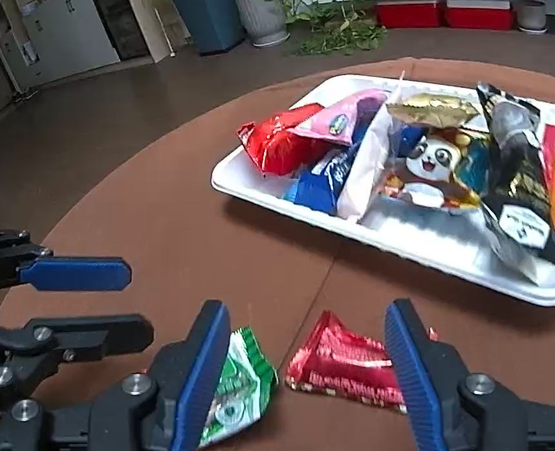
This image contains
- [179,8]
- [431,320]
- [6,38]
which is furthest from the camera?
[6,38]

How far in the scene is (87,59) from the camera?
2.975 meters

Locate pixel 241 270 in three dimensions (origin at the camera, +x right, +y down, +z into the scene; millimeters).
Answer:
(-25, 31, 271)

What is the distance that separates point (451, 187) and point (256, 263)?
5.43 inches

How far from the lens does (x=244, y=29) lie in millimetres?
2220

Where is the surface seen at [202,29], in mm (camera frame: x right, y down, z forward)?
(-472, -1176, 2164)

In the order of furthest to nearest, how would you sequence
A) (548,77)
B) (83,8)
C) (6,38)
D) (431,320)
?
(6,38), (83,8), (548,77), (431,320)

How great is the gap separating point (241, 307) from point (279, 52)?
6.536 ft

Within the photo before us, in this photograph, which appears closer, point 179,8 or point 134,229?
point 134,229

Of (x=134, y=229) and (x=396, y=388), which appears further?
(x=134, y=229)

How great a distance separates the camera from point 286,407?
0.189 m

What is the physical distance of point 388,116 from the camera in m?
0.242

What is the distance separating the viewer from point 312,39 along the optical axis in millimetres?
1903

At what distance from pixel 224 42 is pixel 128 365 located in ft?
7.521

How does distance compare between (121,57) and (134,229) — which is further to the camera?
(121,57)

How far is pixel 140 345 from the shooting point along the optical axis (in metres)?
0.157

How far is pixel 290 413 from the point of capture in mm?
186

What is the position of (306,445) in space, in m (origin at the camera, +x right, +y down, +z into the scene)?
(0.012, 0.106, 0.171)

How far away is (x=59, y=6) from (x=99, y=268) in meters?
3.621

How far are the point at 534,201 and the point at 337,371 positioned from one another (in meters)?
0.124

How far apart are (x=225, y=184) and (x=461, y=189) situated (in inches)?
6.65

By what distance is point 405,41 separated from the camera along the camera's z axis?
64.73 inches

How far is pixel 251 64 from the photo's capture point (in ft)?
6.444
